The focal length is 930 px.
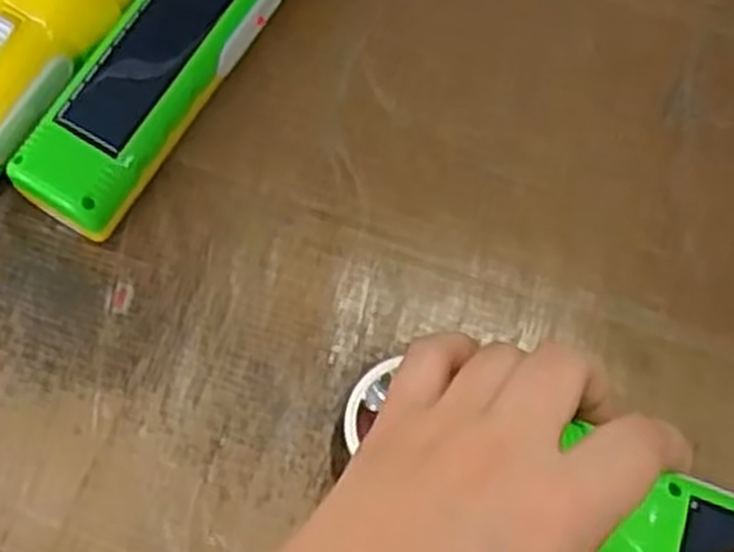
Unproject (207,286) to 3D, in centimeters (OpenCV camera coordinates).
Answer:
(-5.9, 0.4, 34.3)

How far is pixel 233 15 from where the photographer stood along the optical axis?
34.5 centimetres

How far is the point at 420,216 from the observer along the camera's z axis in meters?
0.363

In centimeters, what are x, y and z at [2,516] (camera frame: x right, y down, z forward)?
(-12.4, 8.2, 31.0)

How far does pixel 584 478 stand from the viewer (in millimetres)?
266

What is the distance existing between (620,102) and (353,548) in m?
0.219

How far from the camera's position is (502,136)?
0.377m

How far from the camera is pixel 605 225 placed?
1.202 feet

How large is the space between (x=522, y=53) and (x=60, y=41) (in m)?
0.185

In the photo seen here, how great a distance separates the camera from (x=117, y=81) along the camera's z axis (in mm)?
331

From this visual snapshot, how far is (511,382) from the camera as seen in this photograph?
287 millimetres

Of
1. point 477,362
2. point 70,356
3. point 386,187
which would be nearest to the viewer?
point 477,362

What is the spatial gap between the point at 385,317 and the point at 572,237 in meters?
0.079

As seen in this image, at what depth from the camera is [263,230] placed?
1.157 feet

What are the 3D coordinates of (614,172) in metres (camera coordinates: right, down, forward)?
(0.096, -0.040, 0.374)

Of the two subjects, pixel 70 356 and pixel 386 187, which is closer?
pixel 70 356

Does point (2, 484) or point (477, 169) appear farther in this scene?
point (477, 169)

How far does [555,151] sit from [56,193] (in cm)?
19.2

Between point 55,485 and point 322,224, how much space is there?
0.445 ft

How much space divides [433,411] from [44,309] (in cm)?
15.0

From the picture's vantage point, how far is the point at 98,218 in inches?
12.80

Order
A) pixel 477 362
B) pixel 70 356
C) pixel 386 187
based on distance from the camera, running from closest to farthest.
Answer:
pixel 477 362, pixel 70 356, pixel 386 187

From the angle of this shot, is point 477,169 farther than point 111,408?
Yes
